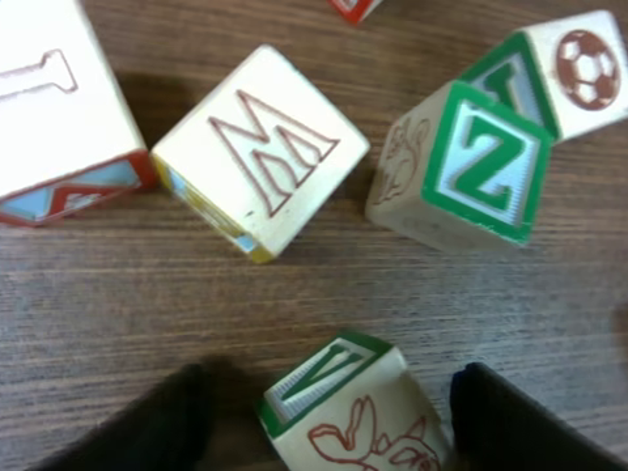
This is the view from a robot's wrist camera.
- distance from camera to the spot at pixel (51, 172): 76 millimeters
- distance from camera to the spot at pixel (487, 267): 133 millimeters
- distance from camera to the spot at pixel (491, 262): 133 millimeters
- distance from camera to the spot at pixel (212, 425): 102 millimeters
- distance from camera to the spot at pixel (9, 182): 74 millimeters
- distance from camera to the spot at pixel (287, 64): 88 millimeters
- estimated 3D distance, the spot at pixel (51, 172) to the spot at pixel (9, 182): 6 millimeters
- the spot at pixel (606, 363) depth value: 141 millimeters
